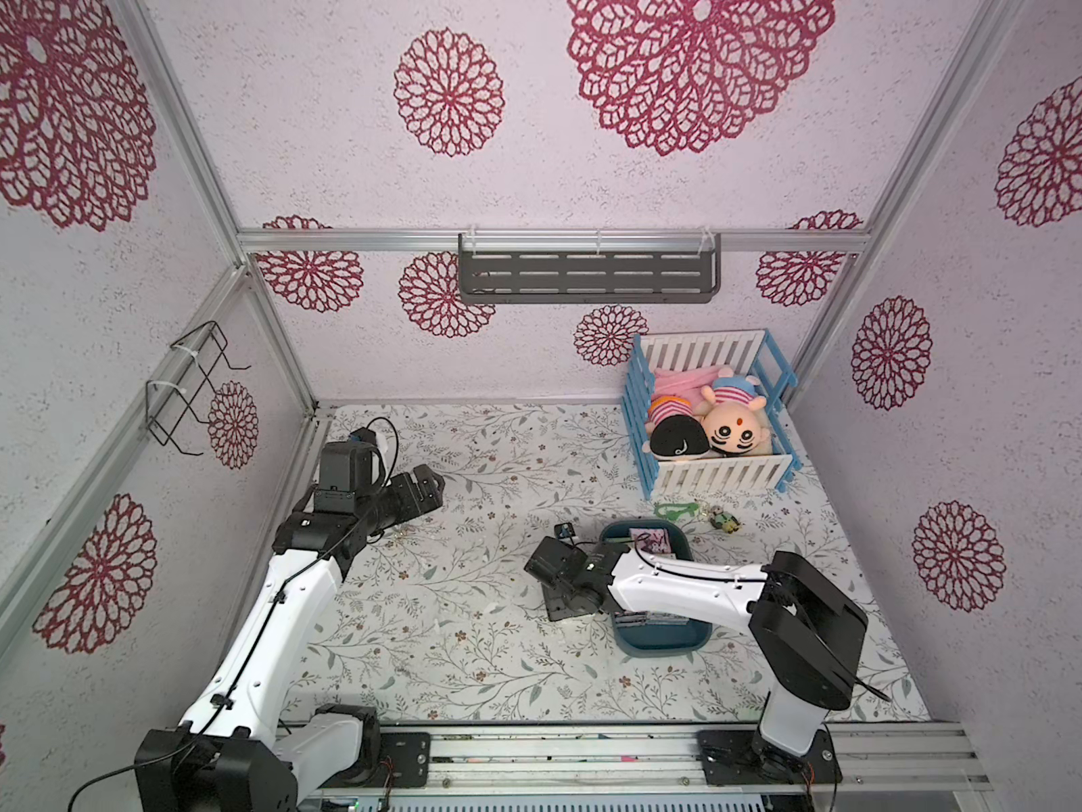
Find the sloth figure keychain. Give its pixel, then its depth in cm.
(726, 522), 100.9 cm
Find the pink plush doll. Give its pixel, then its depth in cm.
(679, 390), 113.9 cm
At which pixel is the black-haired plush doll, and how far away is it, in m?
(681, 434), 1.004 m
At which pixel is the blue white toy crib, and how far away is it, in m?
(756, 352), 1.123 m
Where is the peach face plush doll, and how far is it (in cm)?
(731, 408), 104.2 cm
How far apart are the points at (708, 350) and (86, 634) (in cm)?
116.8
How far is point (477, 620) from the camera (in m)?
0.90
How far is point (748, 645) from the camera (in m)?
0.87
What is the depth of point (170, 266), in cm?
79.2
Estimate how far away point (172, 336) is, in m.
0.80
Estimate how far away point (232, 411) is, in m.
0.97
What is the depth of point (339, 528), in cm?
54.6
